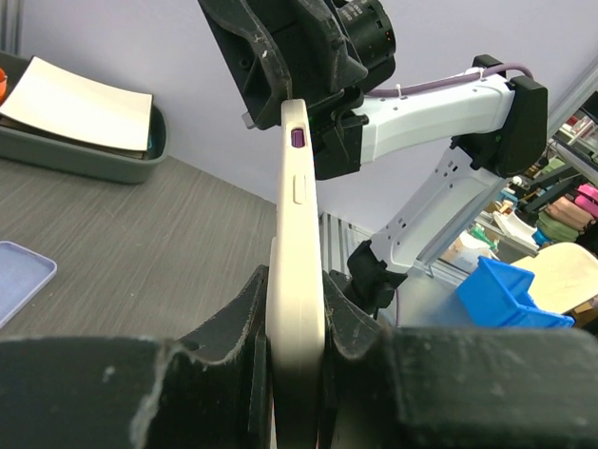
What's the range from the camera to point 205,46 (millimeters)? 723 millimeters
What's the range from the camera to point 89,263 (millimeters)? 499 millimeters
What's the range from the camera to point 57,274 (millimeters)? 465 millimeters
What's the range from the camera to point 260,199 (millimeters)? 826 millimeters
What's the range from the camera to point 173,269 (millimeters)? 560 millimeters
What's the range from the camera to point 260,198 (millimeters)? 830 millimeters
